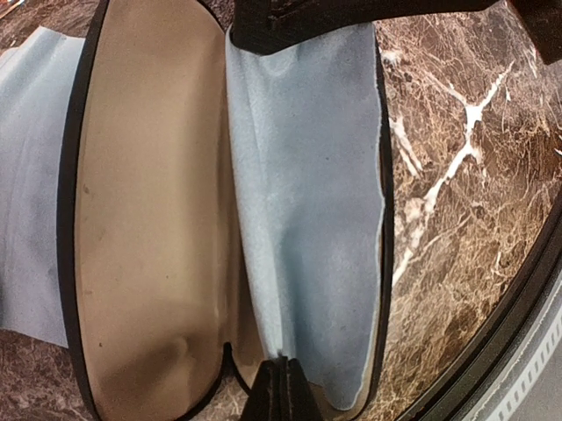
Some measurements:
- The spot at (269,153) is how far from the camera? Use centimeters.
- 10.5 centimeters
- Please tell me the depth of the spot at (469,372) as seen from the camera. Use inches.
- 5.9 inches
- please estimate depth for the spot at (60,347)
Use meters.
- 0.100 meters
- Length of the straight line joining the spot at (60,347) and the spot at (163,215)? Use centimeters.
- 8.1 centimeters
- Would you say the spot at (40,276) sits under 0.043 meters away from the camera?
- No
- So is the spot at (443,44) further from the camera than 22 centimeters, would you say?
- No
